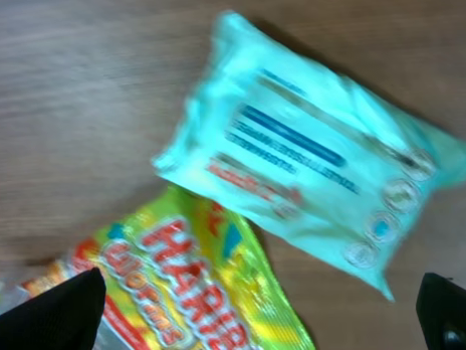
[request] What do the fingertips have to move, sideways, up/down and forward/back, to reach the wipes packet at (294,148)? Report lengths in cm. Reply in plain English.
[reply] 1.4 cm right, 1.9 cm up and 6.2 cm forward, relative to the hand.
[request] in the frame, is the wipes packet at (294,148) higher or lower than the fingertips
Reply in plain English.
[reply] The wipes packet at (294,148) is higher in the frame.
